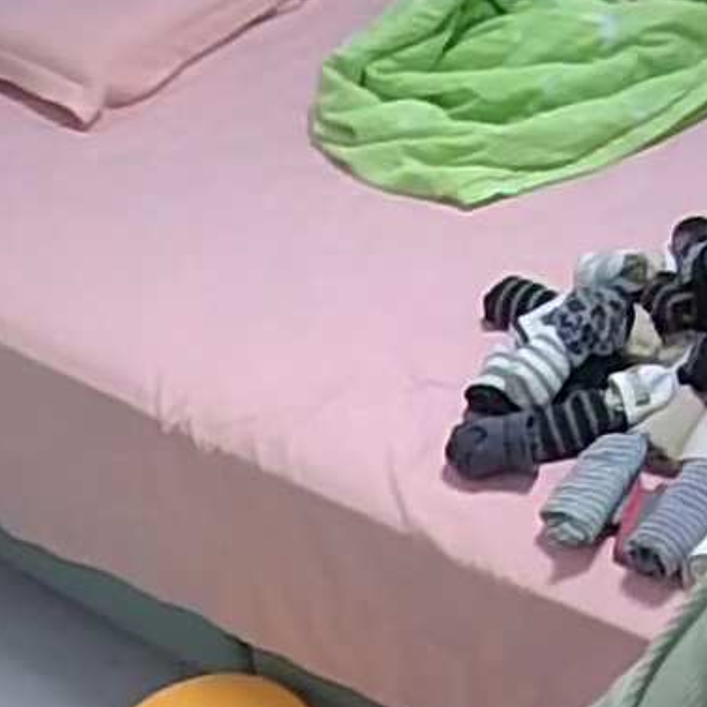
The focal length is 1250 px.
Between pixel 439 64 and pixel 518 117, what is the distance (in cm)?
15.9

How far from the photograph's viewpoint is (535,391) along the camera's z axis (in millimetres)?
1247

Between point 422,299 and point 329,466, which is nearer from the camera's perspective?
point 329,466

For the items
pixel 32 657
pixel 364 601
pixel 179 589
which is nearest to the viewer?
pixel 364 601

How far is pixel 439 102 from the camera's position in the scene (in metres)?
1.696

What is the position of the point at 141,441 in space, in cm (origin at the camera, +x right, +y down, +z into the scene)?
(-23.1, 9.7, 136.9)

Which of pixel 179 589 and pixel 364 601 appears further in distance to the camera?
pixel 179 589

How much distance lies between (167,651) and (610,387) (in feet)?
2.743

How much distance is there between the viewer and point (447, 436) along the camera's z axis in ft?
4.091

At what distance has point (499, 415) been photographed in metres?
1.210

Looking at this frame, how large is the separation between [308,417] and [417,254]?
0.351m

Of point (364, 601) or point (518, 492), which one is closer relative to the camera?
point (518, 492)

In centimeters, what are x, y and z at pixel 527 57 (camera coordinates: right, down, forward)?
(23.5, -39.7, 170.8)

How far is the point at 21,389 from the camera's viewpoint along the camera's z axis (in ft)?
4.777

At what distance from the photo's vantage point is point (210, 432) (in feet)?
4.395

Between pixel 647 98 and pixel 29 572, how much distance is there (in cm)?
109.7

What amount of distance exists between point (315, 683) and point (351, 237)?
1.811 ft

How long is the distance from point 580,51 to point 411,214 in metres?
0.337

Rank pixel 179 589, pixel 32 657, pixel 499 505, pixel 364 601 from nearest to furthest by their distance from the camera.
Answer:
pixel 499 505 → pixel 364 601 → pixel 179 589 → pixel 32 657

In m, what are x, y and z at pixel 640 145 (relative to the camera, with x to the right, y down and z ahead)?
(0.385, -0.278, 1.685)

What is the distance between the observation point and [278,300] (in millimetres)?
1543

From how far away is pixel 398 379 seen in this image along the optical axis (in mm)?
1416

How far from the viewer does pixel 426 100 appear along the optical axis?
1685 millimetres
